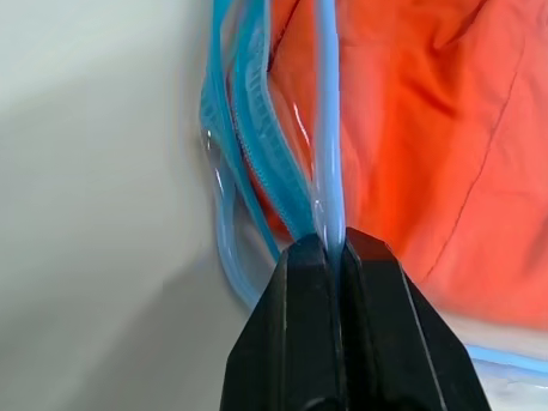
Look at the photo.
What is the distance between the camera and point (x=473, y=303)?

It's roughly 5.3 inches from the lens.

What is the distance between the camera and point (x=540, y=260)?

It's roughly 5.8 inches from the lens.

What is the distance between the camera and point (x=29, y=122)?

It's roughly 5.0 inches from the lens.

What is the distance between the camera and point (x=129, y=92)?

It's roughly 5.5 inches from the lens.

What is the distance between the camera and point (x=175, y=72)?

It's roughly 5.9 inches from the lens.

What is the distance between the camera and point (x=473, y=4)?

It's roughly 6.7 inches from the lens.

